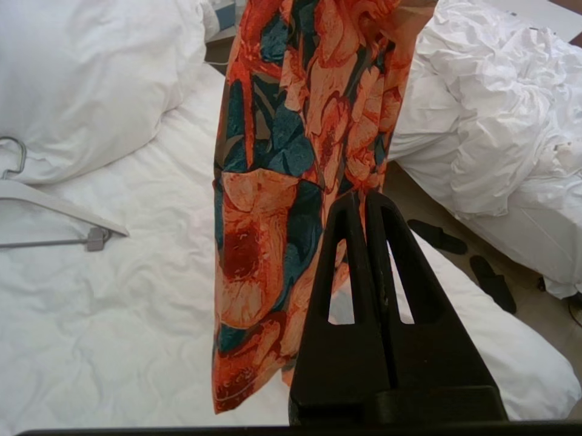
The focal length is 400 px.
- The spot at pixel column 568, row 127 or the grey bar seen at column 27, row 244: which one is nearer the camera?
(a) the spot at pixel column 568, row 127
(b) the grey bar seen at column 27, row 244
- b
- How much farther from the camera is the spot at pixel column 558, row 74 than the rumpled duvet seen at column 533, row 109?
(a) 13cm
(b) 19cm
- b
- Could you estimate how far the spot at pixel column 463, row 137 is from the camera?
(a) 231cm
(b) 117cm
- b
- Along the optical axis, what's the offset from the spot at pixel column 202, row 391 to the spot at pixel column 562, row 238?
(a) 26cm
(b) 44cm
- b
